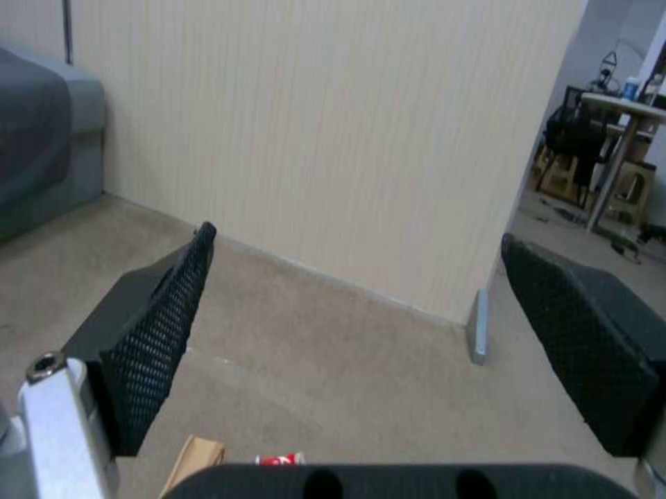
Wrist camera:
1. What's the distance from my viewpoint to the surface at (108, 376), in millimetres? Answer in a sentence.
From the viewpoint of this photo, the surface at (108, 376) is 70 mm away.
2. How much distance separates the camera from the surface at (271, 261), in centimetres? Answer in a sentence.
The distance between the lens and the surface at (271, 261) is 107 cm.
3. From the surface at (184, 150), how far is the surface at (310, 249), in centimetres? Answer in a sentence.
The straight-line distance between the surface at (184, 150) and the surface at (310, 249) is 45 cm.
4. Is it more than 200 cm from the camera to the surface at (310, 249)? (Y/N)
N
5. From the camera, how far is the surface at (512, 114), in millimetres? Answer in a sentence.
In this image, the depth of the surface at (512, 114) is roughly 888 mm.
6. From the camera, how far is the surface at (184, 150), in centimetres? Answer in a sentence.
The camera sees the surface at (184, 150) at a depth of 104 cm.
